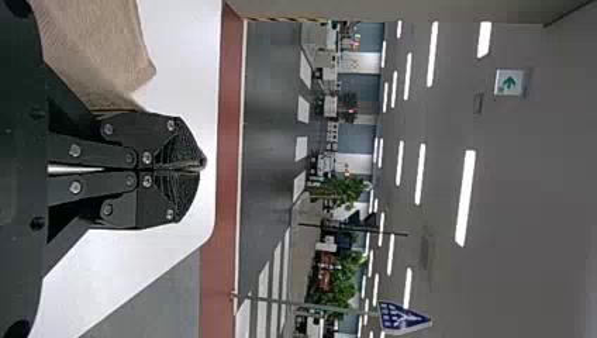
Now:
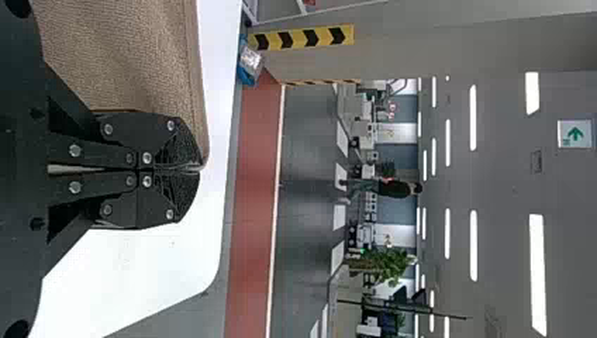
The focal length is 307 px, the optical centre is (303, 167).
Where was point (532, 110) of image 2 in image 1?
[482, 54]
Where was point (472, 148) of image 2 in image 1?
[428, 85]
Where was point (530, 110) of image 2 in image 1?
[480, 54]
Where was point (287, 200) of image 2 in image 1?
[252, 134]
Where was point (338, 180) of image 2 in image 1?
[301, 113]
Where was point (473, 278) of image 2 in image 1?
[417, 202]
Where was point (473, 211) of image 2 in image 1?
[423, 144]
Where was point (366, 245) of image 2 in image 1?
[326, 174]
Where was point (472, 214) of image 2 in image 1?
[421, 147]
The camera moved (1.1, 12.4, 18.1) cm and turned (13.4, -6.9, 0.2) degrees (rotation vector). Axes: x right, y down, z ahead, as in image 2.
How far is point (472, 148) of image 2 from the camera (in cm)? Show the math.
In image 1: (428, 85)
Lens distortion: small
Corrected for the turn = (428, 85) rotated by (-13.4, 6.9, -0.2) degrees = (468, 156)
Parallax in y = 156 - 148 = 8 px, too small to triangulate
Estimated depth ≈ 599.7 cm
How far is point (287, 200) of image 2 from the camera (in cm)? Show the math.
In image 1: (252, 134)
Lens distortion: small
Corrected for the turn = (252, 134) rotated by (-13.4, 6.9, -0.2) degrees = (290, 206)
Parallax in y = 206 - 200 = 6 px, too small to triangulate
Estimated depth ≈ 354.2 cm
